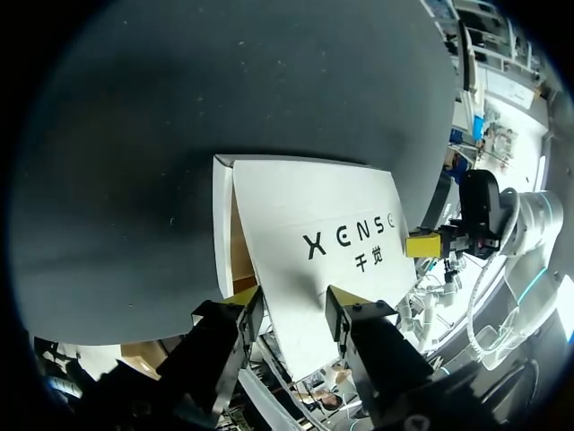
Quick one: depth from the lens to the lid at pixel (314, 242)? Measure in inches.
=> Its depth is about 5.1 inches.
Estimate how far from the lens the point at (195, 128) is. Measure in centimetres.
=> It's about 10.9 centimetres away.
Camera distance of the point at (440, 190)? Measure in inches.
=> The depth is 33.1 inches.
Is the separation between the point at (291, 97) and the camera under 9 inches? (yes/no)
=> Yes
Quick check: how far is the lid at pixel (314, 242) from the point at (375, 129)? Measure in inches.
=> The distance is about 7.3 inches.
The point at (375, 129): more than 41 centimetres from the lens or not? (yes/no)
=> No
